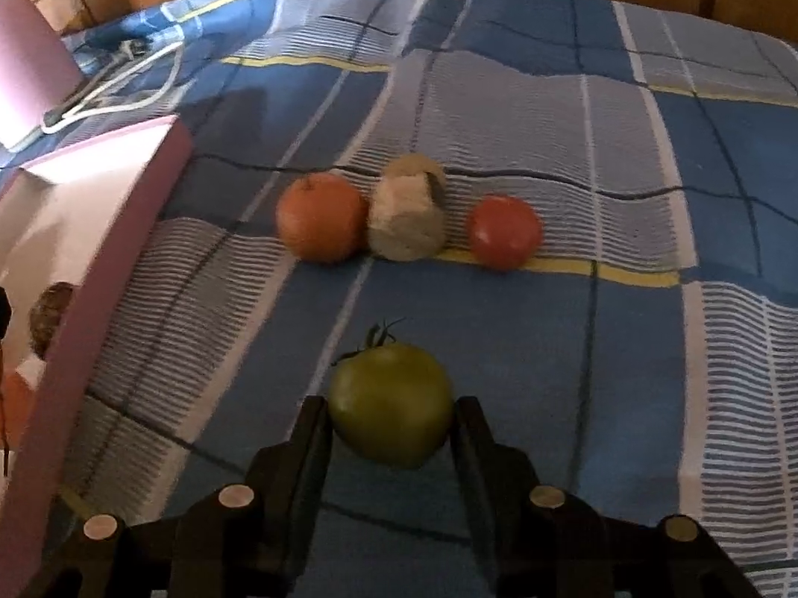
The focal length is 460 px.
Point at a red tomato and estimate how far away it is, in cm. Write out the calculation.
Pixel: (505, 231)
Edge pixels: (467, 233), (543, 233)
Size in the image = 543 − 467 = 76 px
Physical size ≈ 2.9 cm
Depth = focal length × physical size ÷ size in the image = 460 × 2.9 ÷ 76 = 17.6 cm
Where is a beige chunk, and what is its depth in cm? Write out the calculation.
Pixel: (406, 218)
Edge pixels: (369, 208), (444, 208)
Size in the image = 444 − 369 = 75 px
Physical size ≈ 2.9 cm
Depth = focal length × physical size ÷ size in the image = 460 × 2.9 ÷ 75 = 17.8 cm
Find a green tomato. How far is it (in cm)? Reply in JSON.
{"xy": [391, 401], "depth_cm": 10.7}
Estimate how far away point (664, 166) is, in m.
0.189
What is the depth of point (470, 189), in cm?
20.3
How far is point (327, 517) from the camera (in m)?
0.129
